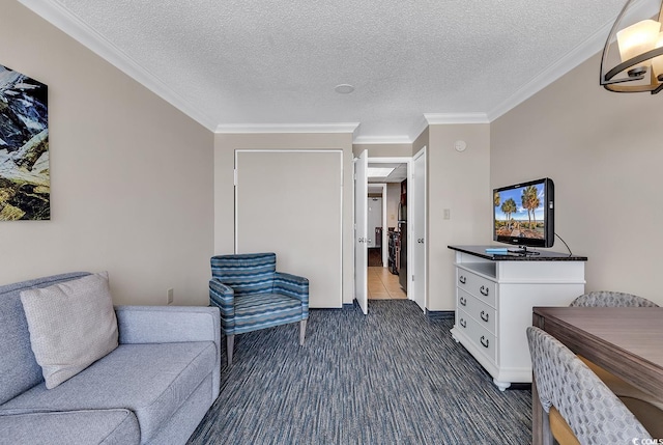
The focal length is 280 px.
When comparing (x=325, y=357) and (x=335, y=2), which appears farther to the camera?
(x=325, y=357)

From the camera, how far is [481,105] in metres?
3.02

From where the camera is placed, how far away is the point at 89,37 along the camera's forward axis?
1831 millimetres

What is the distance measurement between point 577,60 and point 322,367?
3.04 metres

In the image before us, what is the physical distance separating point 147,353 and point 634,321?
7.52ft

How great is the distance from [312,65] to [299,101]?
689 mm

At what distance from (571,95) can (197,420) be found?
3.35 meters

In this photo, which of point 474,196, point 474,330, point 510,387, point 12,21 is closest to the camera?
point 12,21

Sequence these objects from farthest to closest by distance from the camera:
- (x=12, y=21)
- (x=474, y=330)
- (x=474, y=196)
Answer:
(x=474, y=196) → (x=474, y=330) → (x=12, y=21)

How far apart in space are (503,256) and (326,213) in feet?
7.12

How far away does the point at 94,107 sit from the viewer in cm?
192

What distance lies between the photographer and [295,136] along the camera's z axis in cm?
369

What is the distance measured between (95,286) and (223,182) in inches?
91.3

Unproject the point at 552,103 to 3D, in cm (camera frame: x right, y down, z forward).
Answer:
(184, -99, 233)

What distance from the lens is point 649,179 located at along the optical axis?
1.61 meters

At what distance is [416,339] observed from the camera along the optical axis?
2826 mm

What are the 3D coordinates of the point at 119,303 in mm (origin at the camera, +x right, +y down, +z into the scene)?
(-1600, 610, 2117)

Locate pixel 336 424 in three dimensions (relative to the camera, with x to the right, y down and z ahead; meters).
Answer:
(0.03, 1.20, 1.67)

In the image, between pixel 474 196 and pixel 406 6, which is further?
pixel 474 196

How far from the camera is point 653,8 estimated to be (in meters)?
1.58

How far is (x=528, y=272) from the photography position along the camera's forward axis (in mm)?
1986

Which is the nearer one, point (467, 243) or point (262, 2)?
point (262, 2)

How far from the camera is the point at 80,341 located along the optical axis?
52.9 inches
